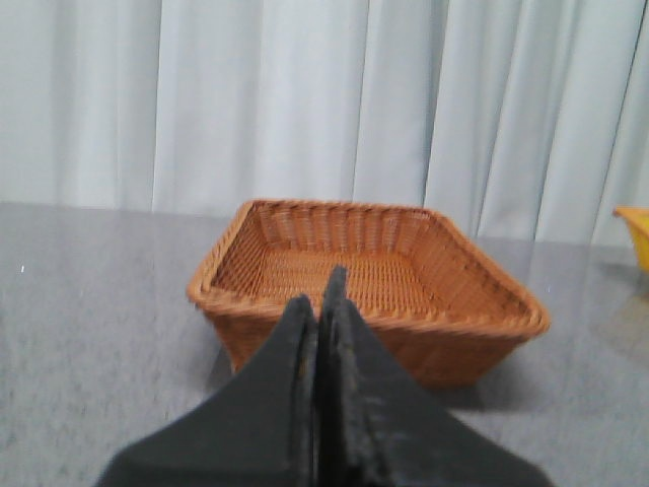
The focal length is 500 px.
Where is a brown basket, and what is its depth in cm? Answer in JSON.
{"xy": [409, 286], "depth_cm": 52.9}
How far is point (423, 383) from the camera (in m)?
0.35
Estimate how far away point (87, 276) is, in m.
0.52
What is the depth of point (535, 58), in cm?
75.5
